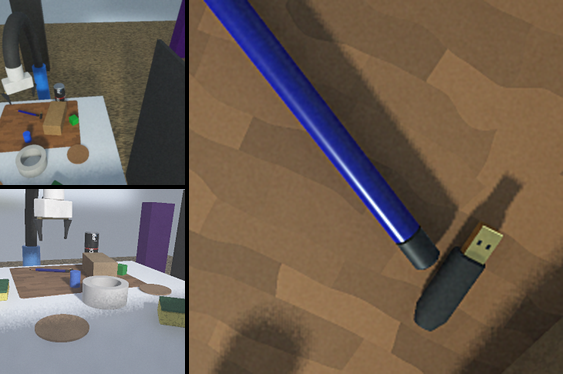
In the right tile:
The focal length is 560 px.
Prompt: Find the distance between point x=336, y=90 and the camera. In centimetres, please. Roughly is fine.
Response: About 19cm.

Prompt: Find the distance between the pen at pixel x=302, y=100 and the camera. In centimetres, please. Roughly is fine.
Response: About 17cm.

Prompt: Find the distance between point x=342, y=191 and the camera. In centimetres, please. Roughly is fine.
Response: About 20cm.

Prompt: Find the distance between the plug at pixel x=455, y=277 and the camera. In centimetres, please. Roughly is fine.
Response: About 20cm.

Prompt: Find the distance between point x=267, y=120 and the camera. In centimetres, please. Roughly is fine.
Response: About 19cm.

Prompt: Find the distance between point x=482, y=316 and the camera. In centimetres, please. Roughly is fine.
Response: About 21cm.

